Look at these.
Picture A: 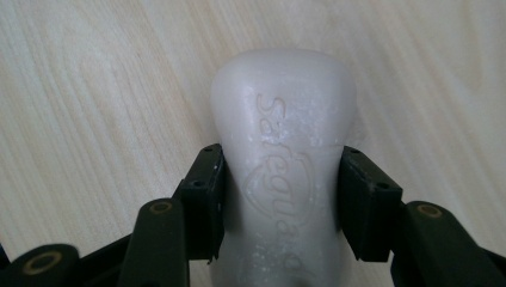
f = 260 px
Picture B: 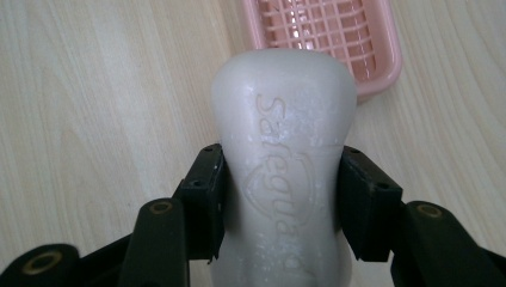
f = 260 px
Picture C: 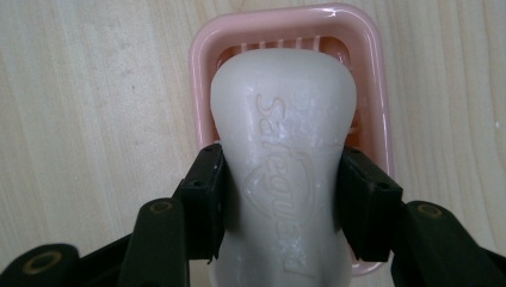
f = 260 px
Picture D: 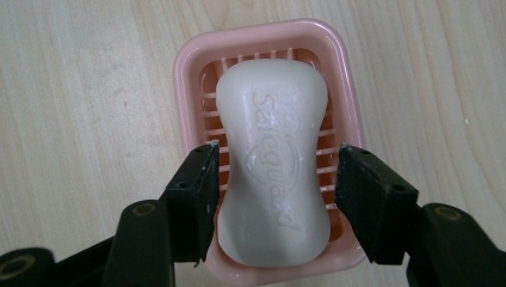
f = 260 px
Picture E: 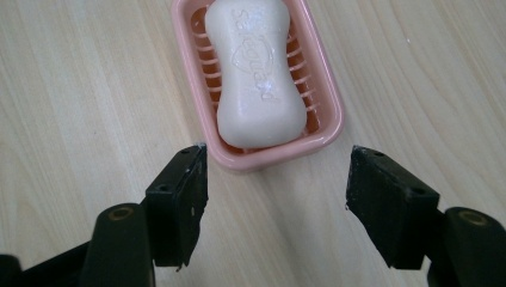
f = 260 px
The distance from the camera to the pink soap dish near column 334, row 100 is 155 millimetres.
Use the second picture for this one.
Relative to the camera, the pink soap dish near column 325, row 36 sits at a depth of 169 millimetres.
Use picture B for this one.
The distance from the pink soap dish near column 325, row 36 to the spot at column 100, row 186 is 179 millimetres.
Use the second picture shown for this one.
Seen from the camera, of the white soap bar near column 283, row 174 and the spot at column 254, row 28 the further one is the spot at column 254, row 28.
